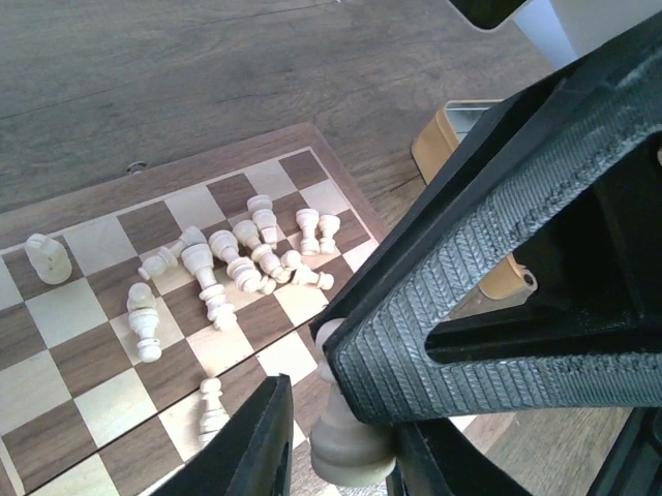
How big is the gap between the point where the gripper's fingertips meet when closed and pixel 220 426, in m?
0.145

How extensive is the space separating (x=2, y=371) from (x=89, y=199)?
10.6 centimetres

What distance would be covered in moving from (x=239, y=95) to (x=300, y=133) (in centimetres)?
7.5

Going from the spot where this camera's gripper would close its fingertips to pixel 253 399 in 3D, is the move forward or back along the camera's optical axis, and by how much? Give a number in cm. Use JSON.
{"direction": "back", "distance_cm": 1.7}

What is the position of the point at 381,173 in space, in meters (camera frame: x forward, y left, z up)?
(0.385, -0.044, 0.075)

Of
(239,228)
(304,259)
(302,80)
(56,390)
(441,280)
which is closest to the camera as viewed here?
(441,280)

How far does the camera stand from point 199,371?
0.232m

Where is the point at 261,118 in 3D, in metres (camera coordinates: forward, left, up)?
(0.359, 0.066, 0.118)

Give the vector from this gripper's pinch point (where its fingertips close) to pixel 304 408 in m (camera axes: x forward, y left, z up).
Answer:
(0.151, 0.019, -0.061)

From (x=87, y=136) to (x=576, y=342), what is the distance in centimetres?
33.0

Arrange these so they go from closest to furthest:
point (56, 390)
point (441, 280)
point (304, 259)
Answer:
point (441, 280)
point (56, 390)
point (304, 259)

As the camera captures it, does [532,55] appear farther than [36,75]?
Yes

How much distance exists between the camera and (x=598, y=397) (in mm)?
66

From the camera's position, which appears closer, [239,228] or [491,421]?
[239,228]

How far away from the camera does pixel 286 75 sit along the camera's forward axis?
1.288 ft

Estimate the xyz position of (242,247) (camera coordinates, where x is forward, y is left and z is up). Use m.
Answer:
(0.267, 0.061, 0.003)

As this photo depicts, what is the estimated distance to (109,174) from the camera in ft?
0.942

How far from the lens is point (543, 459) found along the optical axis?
1.060ft

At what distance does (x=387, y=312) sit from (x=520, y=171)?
30 mm

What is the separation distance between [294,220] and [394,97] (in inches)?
8.79

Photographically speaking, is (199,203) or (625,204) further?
(199,203)

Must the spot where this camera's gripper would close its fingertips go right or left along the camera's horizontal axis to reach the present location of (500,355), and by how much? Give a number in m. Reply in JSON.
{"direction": "right", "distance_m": 0.027}

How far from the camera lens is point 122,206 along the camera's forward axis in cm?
25.6

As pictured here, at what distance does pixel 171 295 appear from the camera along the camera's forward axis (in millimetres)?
244

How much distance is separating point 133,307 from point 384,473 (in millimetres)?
187

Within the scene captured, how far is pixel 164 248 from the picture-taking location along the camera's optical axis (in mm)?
241

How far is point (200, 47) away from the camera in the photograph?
36.8cm
